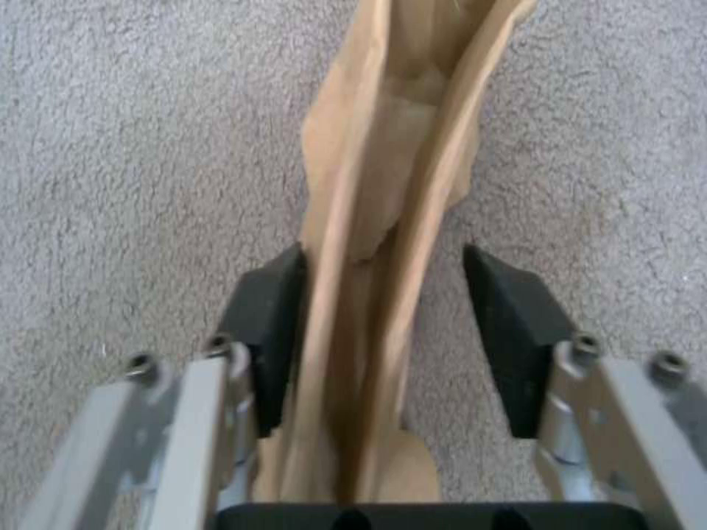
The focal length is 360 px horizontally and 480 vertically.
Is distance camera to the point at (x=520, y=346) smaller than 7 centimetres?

No

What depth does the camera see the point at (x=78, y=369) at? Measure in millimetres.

162

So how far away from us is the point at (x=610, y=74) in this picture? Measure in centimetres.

16.4

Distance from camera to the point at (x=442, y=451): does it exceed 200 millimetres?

No

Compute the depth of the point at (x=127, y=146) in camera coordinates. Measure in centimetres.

17.1

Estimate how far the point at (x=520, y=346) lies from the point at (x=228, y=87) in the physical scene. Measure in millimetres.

153

